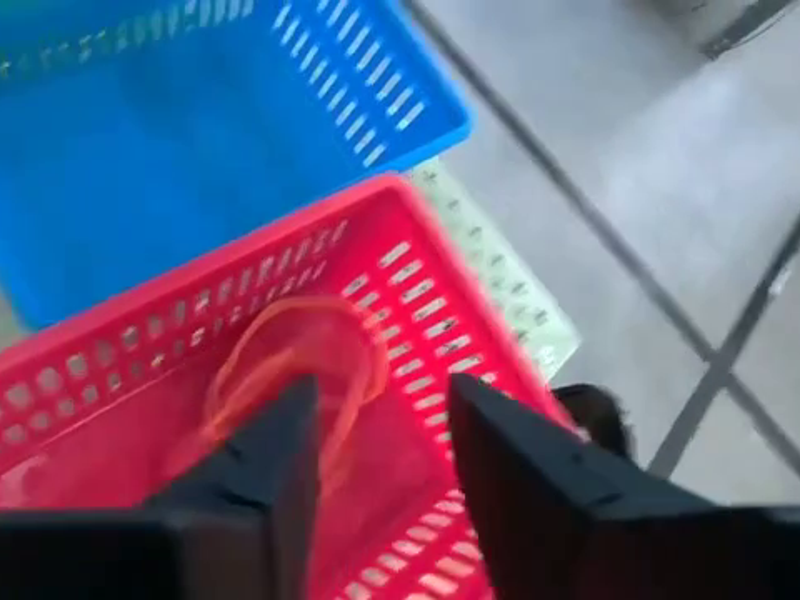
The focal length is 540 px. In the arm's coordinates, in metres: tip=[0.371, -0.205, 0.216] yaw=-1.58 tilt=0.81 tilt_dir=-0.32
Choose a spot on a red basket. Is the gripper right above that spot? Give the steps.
Red basket: pixel (44, 430)
Going straight down, the gripper lands at: (297, 445)
Gap right in the image ≈ -0.077 m
Gap up in the image ≈ -0.002 m
Image right, in the arm's axes = (cos(yaw), sin(yaw)) = (cos(-1.58), sin(-1.58)) = (-0.009, -1.000)
Image up, in the arm's axes = (-sin(yaw), cos(yaw)) = (1.000, -0.009)
Move = gap right × image right + gap up × image up = -0.077 × (-0.009, -1.000) + (-0.002) × (1.000, -0.009) = (-0.001, 0.077) m
Target = tip + move = (0.371, -0.205) + (-0.001, 0.077) = (0.370, -0.128) m
Length of the move = √((-0.001)² + 0.077²) = 0.077 m
Lined up (within 0.02 m)? 0.077 ≥ 0.02, so no
